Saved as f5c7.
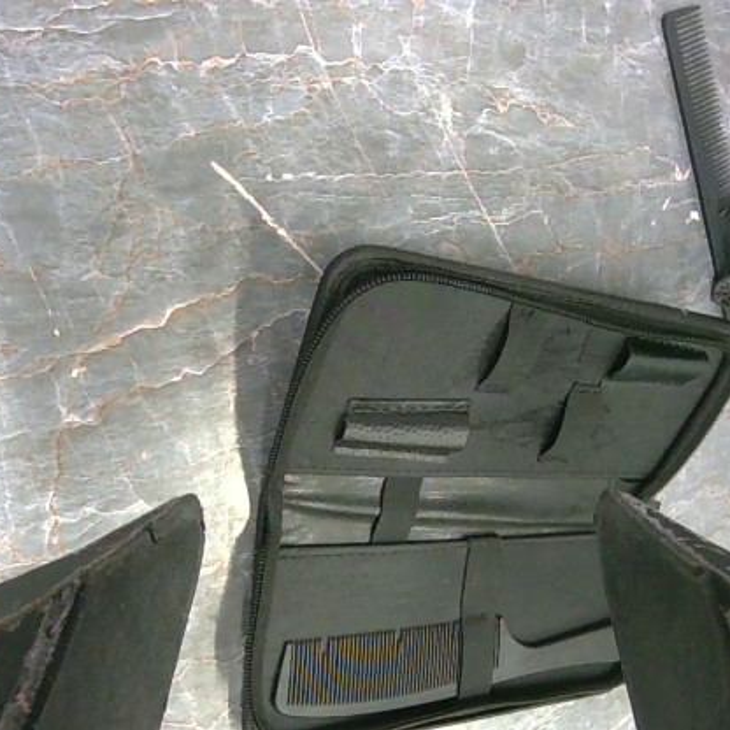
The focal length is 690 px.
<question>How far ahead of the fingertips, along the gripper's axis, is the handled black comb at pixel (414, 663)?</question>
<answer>The handled black comb at pixel (414, 663) is 32 millimetres ahead.</answer>
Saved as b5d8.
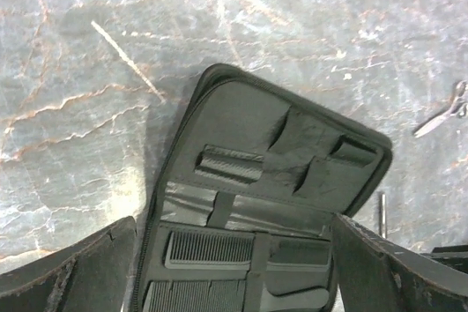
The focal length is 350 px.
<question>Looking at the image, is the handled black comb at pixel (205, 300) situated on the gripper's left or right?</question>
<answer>Left for the handled black comb at pixel (205, 300).</answer>
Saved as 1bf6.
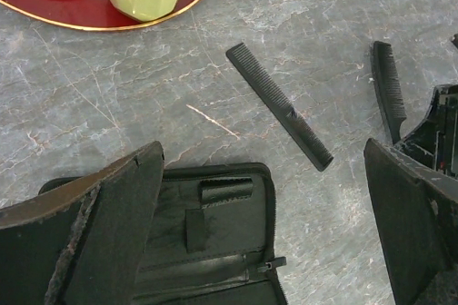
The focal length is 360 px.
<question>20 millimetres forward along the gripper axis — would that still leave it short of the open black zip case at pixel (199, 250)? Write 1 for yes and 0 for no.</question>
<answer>1</answer>
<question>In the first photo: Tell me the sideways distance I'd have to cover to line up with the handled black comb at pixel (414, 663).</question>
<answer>5 millimetres right, approximately.</answer>
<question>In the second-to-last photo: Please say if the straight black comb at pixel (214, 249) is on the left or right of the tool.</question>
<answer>Left, no doubt.</answer>
